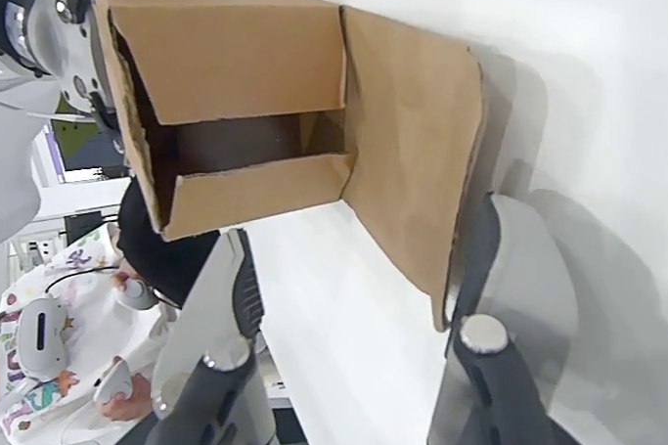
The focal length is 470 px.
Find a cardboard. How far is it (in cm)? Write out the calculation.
Location: (252, 102)
Endpoints: (254, 218), (318, 0)
Size in the image = √((318 − 254)² + (218 − 0)²) = 227 px
Actual size ≈ 8.2 cm
Distance = focal length × actual size / size in the image = 470 × 8.2 / 227 = 17.0 cm
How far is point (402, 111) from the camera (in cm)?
14.0
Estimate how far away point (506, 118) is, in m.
0.115
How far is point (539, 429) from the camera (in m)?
0.068
